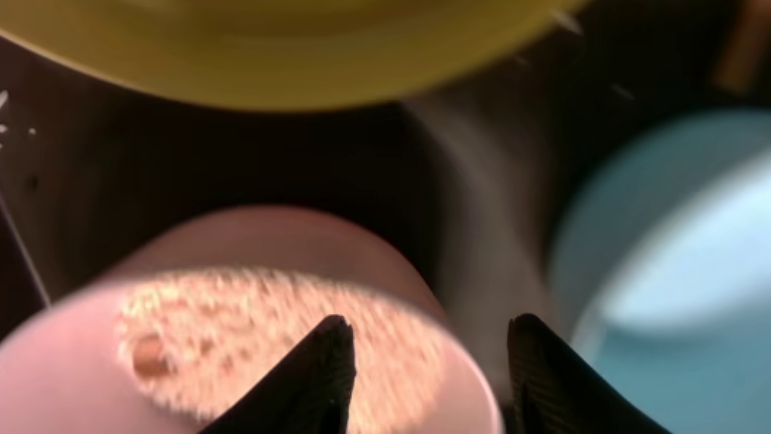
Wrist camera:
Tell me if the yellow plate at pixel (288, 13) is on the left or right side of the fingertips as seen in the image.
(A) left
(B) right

A

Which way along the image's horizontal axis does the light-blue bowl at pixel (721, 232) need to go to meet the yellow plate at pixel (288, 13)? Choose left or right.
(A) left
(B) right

A

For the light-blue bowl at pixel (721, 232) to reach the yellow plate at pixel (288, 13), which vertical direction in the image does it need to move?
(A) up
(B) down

A

